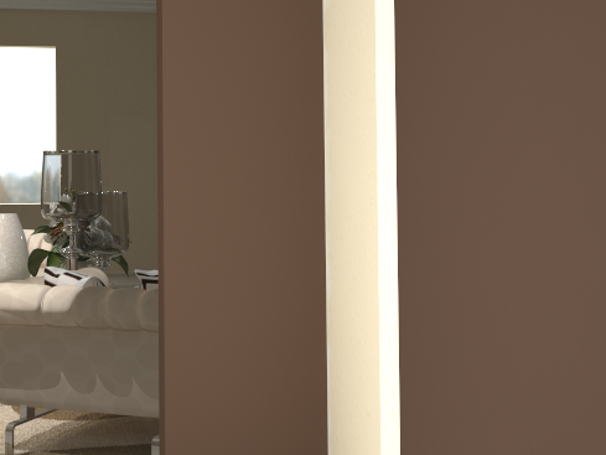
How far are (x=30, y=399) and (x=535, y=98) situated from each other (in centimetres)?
289

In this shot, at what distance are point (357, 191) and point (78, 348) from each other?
2783mm

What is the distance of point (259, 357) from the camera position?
0.93 meters

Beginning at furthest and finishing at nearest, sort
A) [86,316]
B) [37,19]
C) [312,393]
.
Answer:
[37,19]
[86,316]
[312,393]

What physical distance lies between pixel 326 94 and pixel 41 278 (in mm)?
3001

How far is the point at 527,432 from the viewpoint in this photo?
3.25 ft

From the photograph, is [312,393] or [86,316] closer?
[312,393]

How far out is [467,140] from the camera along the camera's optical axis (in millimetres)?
963

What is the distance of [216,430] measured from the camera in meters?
0.92

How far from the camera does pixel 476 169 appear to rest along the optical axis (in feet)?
3.17

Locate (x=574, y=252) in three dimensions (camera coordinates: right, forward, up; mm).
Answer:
(242, 995, -21)

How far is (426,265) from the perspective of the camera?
0.96 metres

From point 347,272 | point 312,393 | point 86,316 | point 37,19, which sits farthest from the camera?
point 37,19

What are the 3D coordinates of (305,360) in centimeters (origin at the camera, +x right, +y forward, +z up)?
(0, 94, -11)

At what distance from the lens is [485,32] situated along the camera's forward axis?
0.96m

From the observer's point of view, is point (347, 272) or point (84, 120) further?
point (84, 120)

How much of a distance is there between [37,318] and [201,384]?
2.70 metres

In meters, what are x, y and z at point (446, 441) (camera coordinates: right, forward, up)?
(0.12, 0.97, -0.18)

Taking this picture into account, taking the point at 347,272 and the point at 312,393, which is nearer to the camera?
the point at 347,272

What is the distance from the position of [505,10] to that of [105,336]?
2.67 m

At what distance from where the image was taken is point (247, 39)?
0.91m

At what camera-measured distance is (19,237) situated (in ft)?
17.6

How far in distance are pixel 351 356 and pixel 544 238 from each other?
0.75 ft
